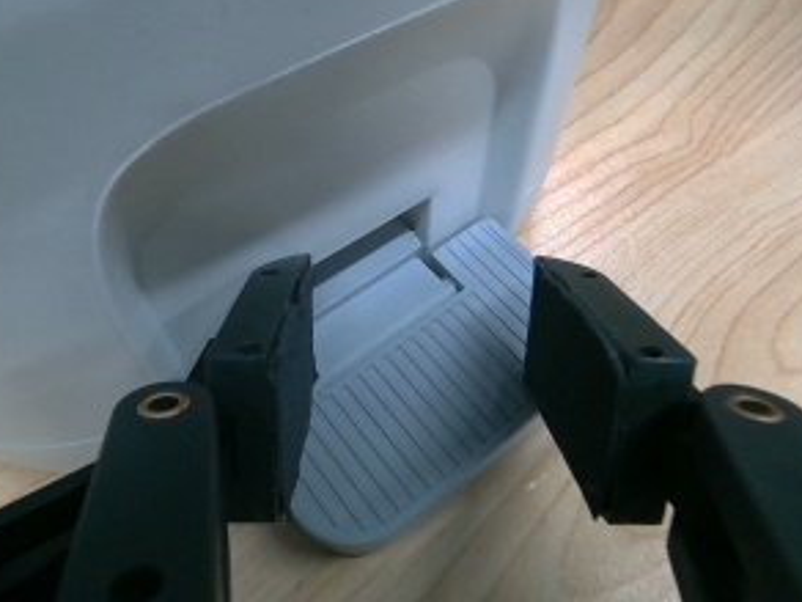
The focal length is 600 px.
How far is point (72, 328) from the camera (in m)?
0.073
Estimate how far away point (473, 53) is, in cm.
9.2
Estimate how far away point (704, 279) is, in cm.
13.8
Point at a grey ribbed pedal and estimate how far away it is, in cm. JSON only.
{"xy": [424, 405], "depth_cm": 9.8}
